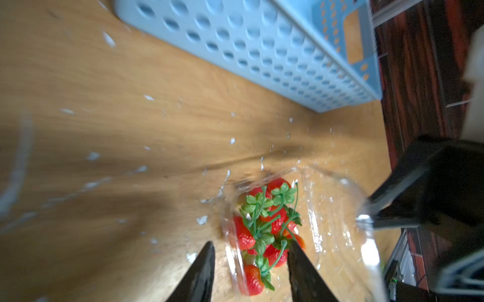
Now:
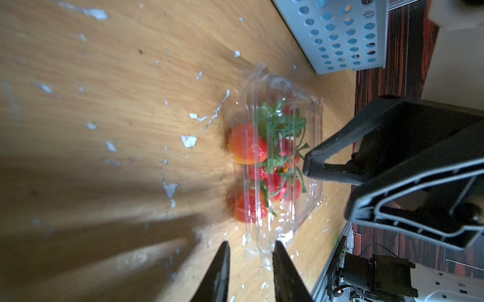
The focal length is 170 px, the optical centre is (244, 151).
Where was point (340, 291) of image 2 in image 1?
out of view
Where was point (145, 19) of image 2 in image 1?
[166, 156]
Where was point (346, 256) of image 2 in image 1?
[399, 287]
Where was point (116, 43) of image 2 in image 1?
[152, 179]
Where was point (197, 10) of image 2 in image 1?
[198, 130]
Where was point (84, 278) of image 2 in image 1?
out of view
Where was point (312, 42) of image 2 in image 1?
[302, 97]
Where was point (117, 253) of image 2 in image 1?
out of view
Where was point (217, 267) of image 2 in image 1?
on the gripper
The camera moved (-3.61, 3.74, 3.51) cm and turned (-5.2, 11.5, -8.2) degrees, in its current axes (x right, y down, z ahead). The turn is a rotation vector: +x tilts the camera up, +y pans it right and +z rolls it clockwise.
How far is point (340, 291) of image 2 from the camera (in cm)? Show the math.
Match in image 1: out of view, so can't triangulate
Estimated depth ≈ 38.9 cm
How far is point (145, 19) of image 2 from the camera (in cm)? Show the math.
Match in image 1: (166, 156)
Lens distortion: small, but non-square pixels can throw off triangulation
Estimated depth ≈ 7.4 cm
